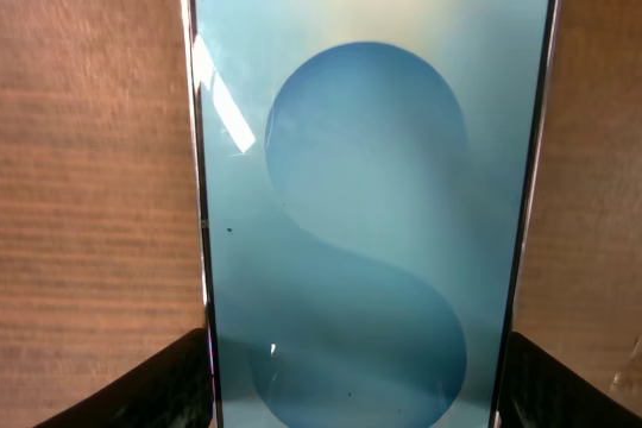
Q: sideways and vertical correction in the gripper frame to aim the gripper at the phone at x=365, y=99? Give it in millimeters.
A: Aligning the claw with the phone at x=365, y=99 in the end effector's frame takes 3 millimeters to the right and 59 millimeters up.
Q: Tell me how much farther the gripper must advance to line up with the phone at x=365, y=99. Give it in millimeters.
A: Along the gripper's pointing direction, the phone at x=365, y=99 lies ahead of the fingertips by 7 millimeters.
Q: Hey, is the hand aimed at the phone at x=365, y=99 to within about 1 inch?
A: no
